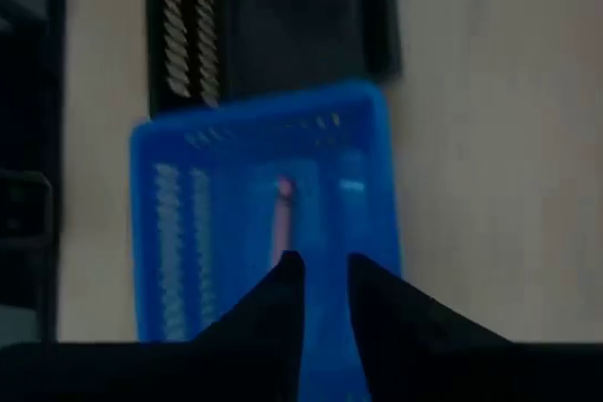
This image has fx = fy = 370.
left/right + up/down from the tool axis to the blue tray at x=309, y=135
Reply in plain English.
Move 0.4cm left and 2.3cm up to align with the blue tray at x=309, y=135.
How far in front of the end effector tip, along its axis, is the blue tray at x=309, y=135? Reply in plain English.
Roughly 8.3cm.
